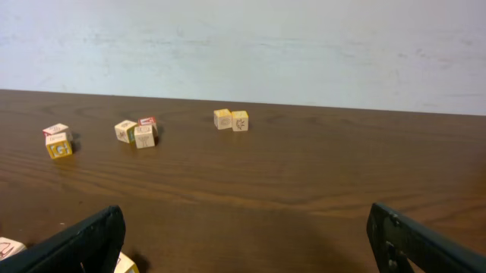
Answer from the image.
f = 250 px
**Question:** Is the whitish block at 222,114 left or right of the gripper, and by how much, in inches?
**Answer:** left: 1.5 inches

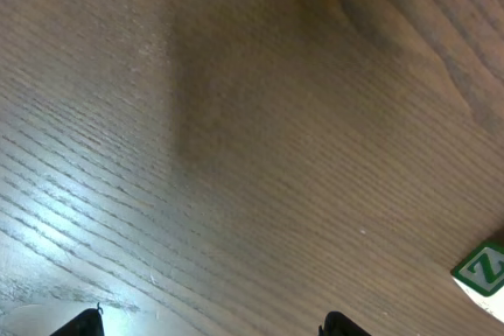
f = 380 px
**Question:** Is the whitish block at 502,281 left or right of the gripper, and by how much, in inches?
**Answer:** right: 6.2 inches

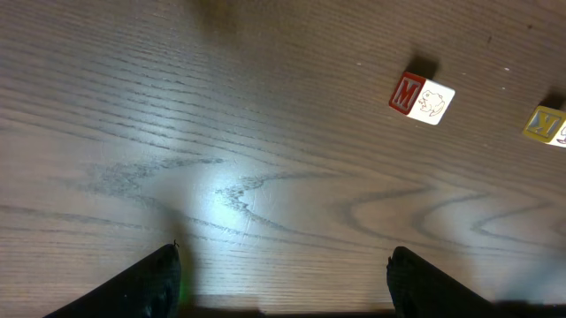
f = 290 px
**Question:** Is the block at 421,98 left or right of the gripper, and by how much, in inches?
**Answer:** right: 4.0 inches

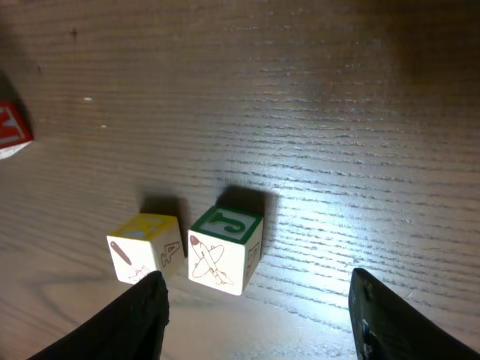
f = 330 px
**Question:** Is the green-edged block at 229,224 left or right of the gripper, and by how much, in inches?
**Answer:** left: 0.5 inches

